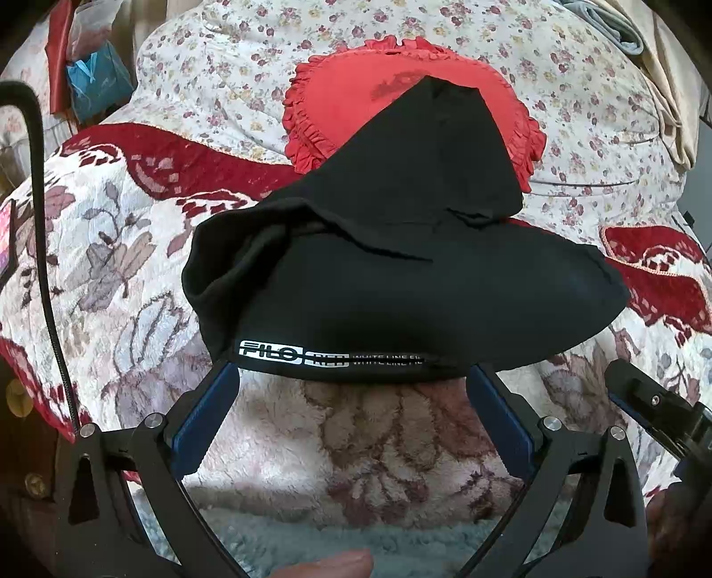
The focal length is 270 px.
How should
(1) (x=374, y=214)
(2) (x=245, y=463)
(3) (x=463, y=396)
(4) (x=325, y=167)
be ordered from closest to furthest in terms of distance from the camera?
(2) (x=245, y=463) < (3) (x=463, y=396) < (1) (x=374, y=214) < (4) (x=325, y=167)

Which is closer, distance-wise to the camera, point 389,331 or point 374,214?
point 389,331

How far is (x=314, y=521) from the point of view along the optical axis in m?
0.136

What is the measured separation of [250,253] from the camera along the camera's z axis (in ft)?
0.573

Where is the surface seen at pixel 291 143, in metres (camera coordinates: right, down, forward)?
(-0.098, -0.239, 0.390)

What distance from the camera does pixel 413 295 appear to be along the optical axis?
0.706 ft

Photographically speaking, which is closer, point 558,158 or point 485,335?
point 485,335

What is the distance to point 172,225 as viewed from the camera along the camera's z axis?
0.918ft

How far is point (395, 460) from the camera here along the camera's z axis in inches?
6.10

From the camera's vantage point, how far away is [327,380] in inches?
7.00

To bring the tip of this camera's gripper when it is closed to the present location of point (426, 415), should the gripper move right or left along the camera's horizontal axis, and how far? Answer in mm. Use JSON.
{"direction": "right", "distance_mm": 51}

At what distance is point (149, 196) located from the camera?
0.988ft

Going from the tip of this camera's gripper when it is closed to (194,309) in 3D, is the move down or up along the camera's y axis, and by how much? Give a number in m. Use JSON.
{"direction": "up", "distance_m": 0.024}

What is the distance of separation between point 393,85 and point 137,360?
44.1 centimetres

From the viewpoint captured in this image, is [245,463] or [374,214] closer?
[245,463]

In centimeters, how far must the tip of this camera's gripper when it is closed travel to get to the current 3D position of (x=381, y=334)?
6.8

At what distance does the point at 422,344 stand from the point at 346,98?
13.17 inches

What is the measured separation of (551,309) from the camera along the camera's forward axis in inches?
8.57

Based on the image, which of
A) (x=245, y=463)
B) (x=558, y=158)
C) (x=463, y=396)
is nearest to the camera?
(x=245, y=463)

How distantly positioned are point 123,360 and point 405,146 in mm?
358

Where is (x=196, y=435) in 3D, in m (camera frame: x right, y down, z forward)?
(-0.051, 0.047, 0.069)

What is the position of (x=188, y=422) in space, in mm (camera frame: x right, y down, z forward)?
(-51, 41, 67)

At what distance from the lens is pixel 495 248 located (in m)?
0.263

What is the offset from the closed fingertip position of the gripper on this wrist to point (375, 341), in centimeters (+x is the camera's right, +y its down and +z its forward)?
(1.7, 0.1, 6.1)

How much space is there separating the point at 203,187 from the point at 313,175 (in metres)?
0.190

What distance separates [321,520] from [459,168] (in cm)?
36.9

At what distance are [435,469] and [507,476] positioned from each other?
0.063 m
